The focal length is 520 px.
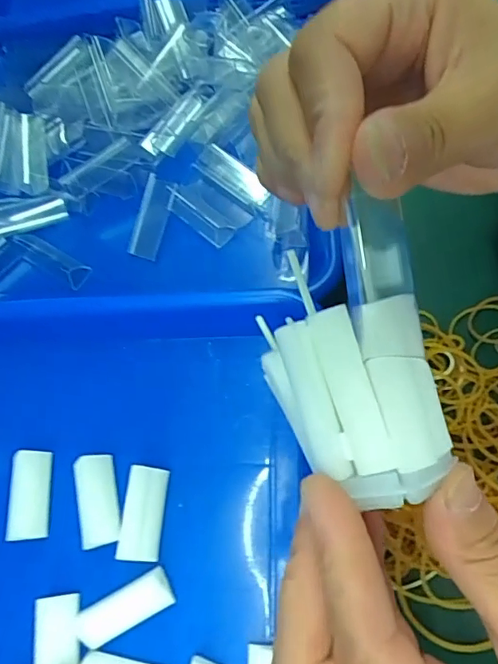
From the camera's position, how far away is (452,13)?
0.153 m

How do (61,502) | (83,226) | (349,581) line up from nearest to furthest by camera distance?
(349,581) < (61,502) < (83,226)

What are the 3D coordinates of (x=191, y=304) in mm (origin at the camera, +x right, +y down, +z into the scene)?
(-33, -16, 298)

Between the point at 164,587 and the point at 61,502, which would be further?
the point at 61,502

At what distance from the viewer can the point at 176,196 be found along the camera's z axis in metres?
0.349

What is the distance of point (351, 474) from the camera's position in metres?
0.141

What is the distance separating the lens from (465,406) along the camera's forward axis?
27.3 centimetres

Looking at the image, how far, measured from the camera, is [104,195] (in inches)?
14.36

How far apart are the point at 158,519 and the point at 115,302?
0.406 ft

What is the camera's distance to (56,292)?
348 millimetres

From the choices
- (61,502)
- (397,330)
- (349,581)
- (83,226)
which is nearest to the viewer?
(349,581)

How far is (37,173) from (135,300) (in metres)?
0.148

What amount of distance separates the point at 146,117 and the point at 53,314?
0.175 metres

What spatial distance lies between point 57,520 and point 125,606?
0.196ft

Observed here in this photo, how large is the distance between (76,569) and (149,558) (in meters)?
0.042

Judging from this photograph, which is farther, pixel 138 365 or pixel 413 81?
pixel 138 365

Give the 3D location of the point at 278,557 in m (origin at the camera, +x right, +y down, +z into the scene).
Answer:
(0.015, 0.113, 0.259)

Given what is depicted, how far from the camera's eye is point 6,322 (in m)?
0.311

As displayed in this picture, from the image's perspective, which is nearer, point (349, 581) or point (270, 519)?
point (349, 581)

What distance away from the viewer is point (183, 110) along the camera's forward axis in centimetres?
38.0

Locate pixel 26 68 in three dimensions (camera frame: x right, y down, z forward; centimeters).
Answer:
(-17.9, -21.2, 41.8)

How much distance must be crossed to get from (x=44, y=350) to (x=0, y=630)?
0.484 ft

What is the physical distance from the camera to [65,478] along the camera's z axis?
0.287 metres
